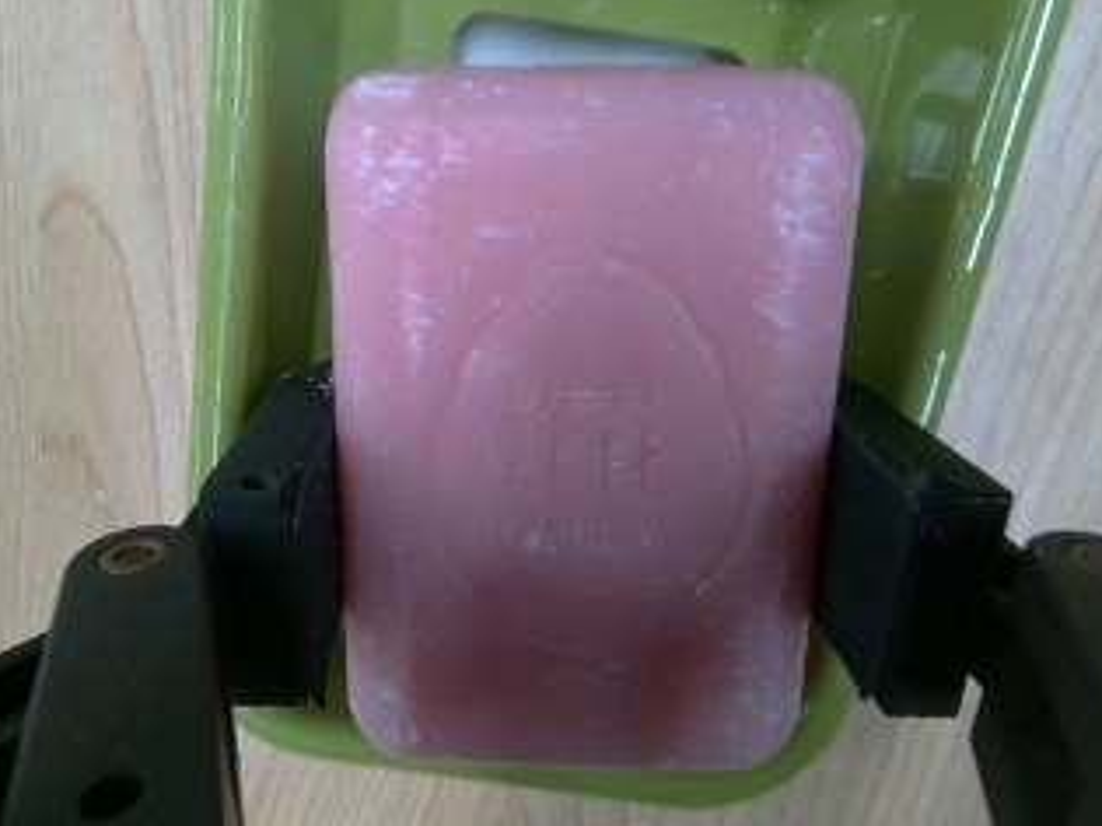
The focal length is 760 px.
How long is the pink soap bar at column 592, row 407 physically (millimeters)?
Roughly 66mm.

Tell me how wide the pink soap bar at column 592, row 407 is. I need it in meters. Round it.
Roughly 0.05m.

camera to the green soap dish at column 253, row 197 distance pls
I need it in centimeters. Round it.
Roughly 9cm.

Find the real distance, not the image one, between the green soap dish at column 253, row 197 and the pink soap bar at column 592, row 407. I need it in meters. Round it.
Roughly 0.05m.

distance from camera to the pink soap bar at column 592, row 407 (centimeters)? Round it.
Roughly 7cm.

